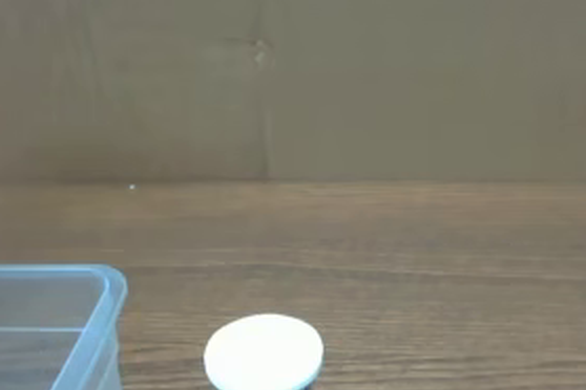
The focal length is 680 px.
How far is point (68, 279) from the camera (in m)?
0.308
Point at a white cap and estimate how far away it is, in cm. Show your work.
Location: (263, 351)
Endpoints: (204, 358), (322, 358)
Apparent size = 322 - 204 = 118 px
Physical size ≈ 3.4 cm
Distance from the camera = focal length * physical size / apparent size = 680 * 3.4 / 118 = 19.6 cm
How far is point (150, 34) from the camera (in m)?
0.592
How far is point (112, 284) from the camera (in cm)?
29.8
